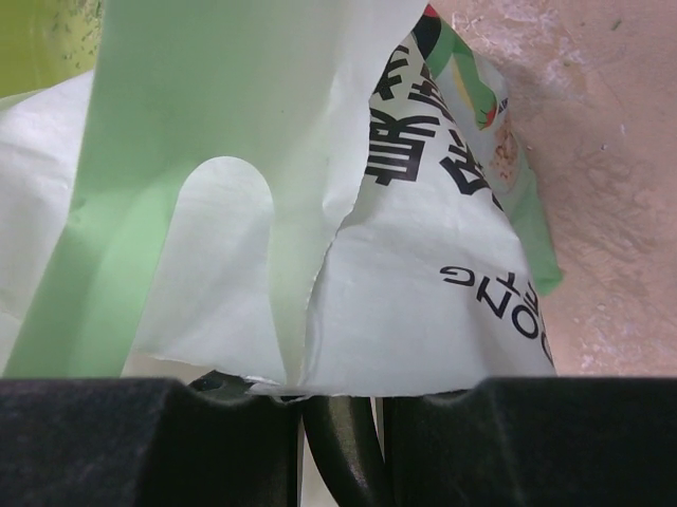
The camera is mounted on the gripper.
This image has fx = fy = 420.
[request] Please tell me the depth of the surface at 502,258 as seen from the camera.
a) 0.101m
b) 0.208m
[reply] a
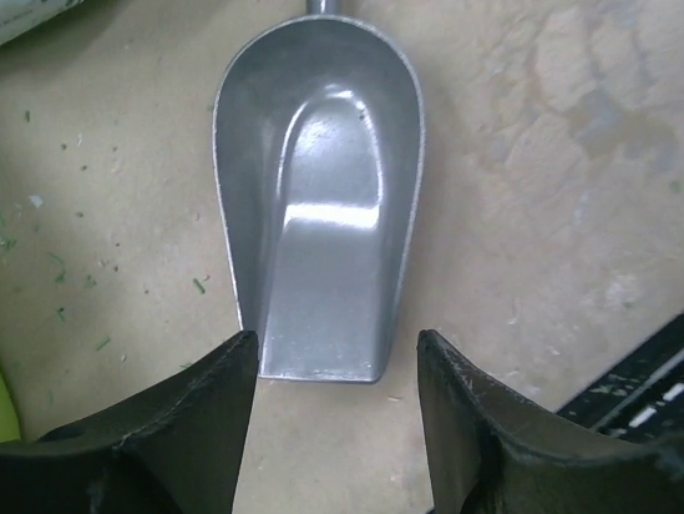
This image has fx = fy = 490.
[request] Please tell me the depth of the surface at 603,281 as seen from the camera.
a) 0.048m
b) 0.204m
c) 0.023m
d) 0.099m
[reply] b
